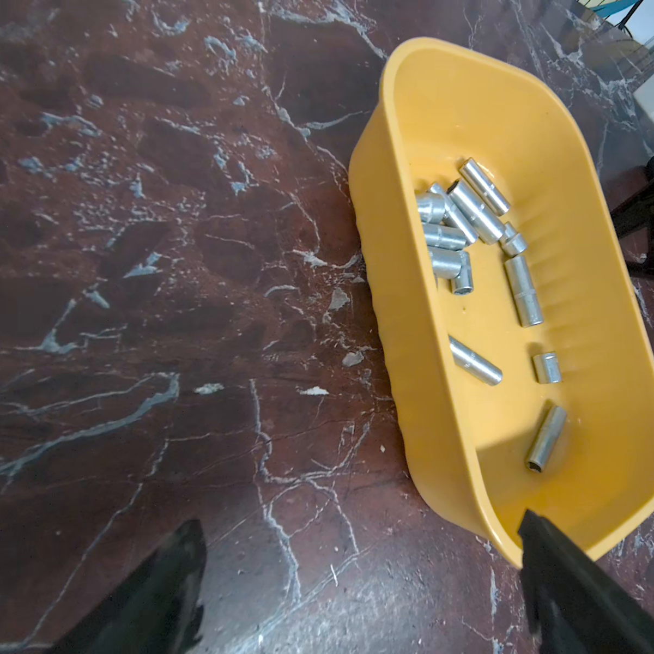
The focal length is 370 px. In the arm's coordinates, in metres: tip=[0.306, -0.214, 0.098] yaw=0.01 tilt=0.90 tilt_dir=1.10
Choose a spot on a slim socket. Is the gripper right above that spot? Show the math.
Slim socket: at (527, 303)
Going straight down, the gripper lands at: (270, 496)
Offset right in the image ≈ 0.171 m
Offset up in the image ≈ 0.111 m
Image right, in the arm's axes = (cos(yaw), sin(yaw)) = (cos(0.01), sin(0.01)) = (1.000, 0.010)
Image up, in the arm's axes = (-sin(yaw), cos(yaw)) = (-0.010, 1.000)
Move = offset right · image right + offset up · image up = 0.171 · (1.000, 0.010) + 0.111 · (-0.010, 1.000) = (0.170, 0.113) m
New position = tip + move = (0.306, -0.214) + (0.170, 0.113) = (0.476, -0.101) m
Length of the move = √(0.170² + 0.113²) = 0.204 m
Lined up (within 0.02 m)? 0.204 ≥ 0.02, so no
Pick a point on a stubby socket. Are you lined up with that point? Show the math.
Stubby socket: at (465, 198)
Going straight down, the gripper lands at: (270, 496)
Offset right in the image ≈ 0.113 m
Offset up in the image ≈ 0.170 m
Image right, in the arm's axes = (cos(yaw), sin(yaw)) = (cos(0.01), sin(0.01)) = (1.000, 0.010)
Image up, in the arm's axes = (-sin(yaw), cos(yaw)) = (-0.010, 1.000)
Move = offset right · image right + offset up · image up = 0.113 · (1.000, 0.010) + 0.170 · (-0.010, 1.000) = (0.111, 0.171) m
New position = tip + move = (0.306, -0.214) + (0.111, 0.171) = (0.417, -0.043) m
Length of the move = √(0.111² + 0.171²) = 0.204 m
Lined up (within 0.02 m)? 0.204 ≥ 0.02, so no
